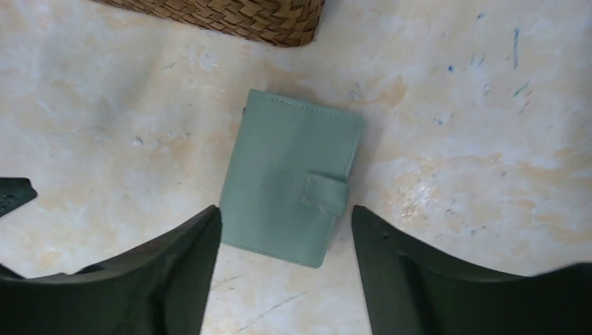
Input: When you look at this photo, can you tell me which of the two, the point at x=35, y=263 or the point at x=288, y=230, is positioned farther away from the camera that took it?
Output: I'd go with the point at x=35, y=263.
Input: How much distance separates the camera from the point at x=507, y=135 (inches)? A rough figure will do.
Output: Around 8 in.
Input: Distance of the card holder at x=280, y=167 from the lens (inches)? A rough figure will do.
Output: Estimated at 8 in.
Input: In this picture, how far from the camera is the point at x=225, y=39 (inches)? A rough figure will do.
Output: Around 9 in.
Input: Which is the more faraway one, the point at x=411, y=114 or the point at x=110, y=76?
Output: Looks like the point at x=110, y=76.
Input: does the point at x=422, y=229 exceed 20 in in distance from the camera
Output: No.
Input: If you measured straight from the point at x=411, y=114 to the card holder at x=280, y=167 with a ruler, what would you get (inches)? A rough figure will do.
Output: Around 4 in, point to point.
